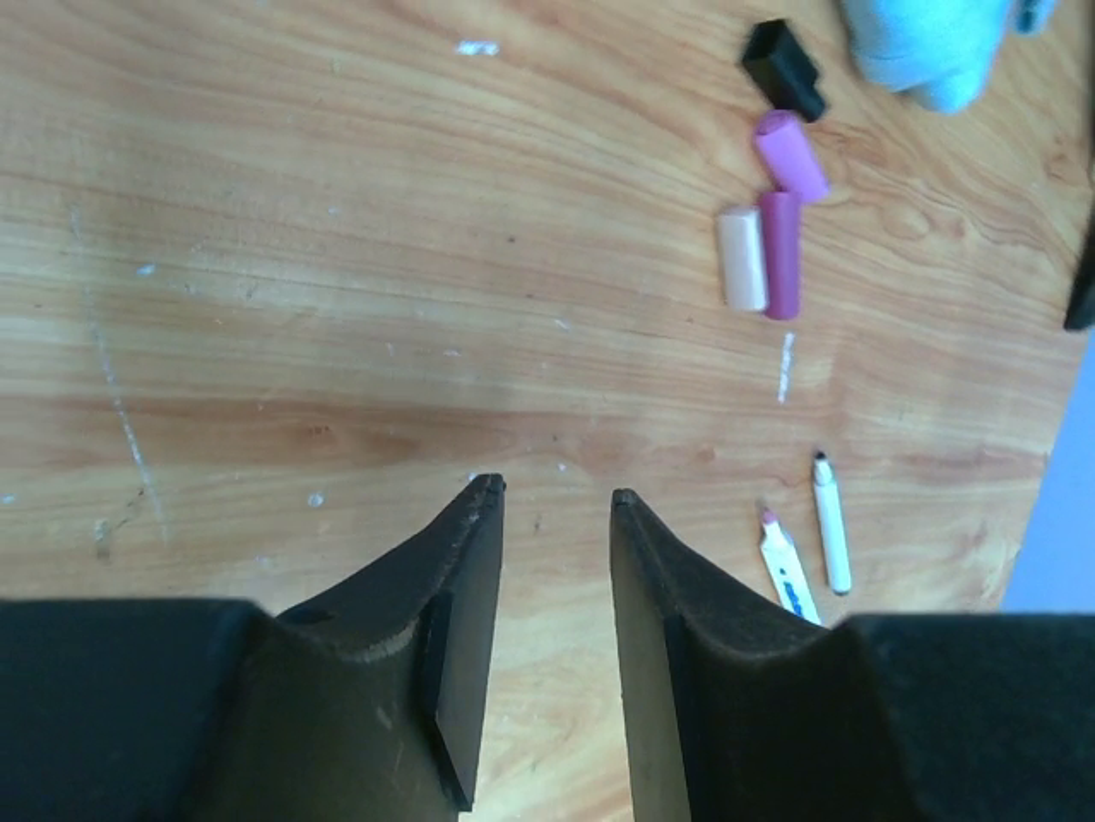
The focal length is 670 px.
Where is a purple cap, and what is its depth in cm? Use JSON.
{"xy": [781, 141], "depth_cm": 19.8}
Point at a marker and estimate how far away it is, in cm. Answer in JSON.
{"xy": [827, 495], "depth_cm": 27.7}
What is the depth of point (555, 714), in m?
0.21
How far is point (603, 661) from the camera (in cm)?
22.3
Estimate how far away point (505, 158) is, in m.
0.15
